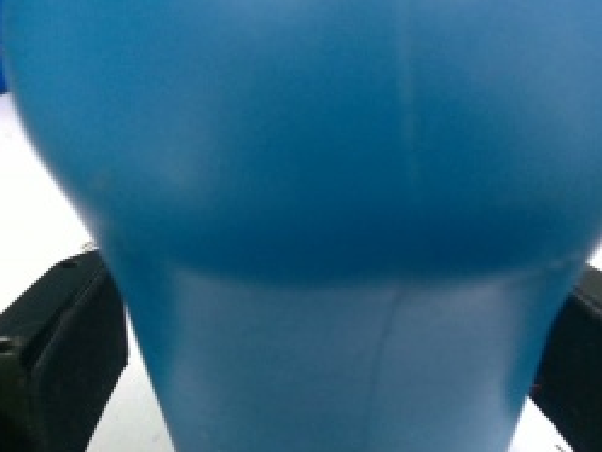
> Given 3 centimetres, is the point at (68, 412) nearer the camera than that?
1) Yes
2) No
2
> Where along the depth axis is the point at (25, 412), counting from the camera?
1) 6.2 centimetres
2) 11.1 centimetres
1
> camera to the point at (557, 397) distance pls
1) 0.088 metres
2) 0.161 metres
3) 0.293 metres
1
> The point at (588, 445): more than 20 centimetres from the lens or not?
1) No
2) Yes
1
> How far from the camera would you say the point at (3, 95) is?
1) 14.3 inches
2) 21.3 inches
1
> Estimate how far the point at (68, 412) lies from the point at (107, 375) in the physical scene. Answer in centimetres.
1.6 centimetres.
